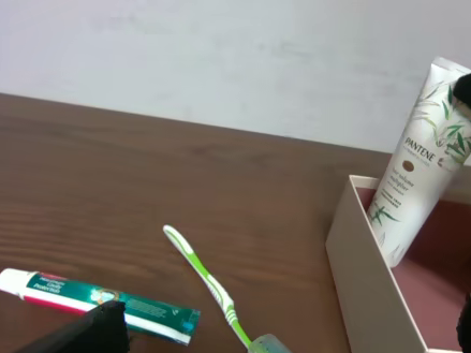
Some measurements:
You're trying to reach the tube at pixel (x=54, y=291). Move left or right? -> Left.
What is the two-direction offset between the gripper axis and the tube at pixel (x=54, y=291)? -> Left: 16.9 cm / down: 10.2 cm.
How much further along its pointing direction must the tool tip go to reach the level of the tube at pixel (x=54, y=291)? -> 12.3 cm.
